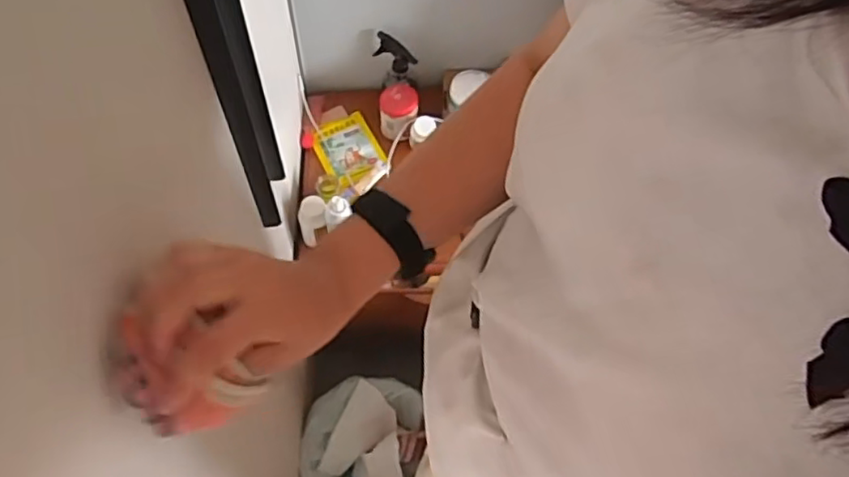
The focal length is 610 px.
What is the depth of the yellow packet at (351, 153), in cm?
115.6
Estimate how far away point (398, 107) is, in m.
1.10
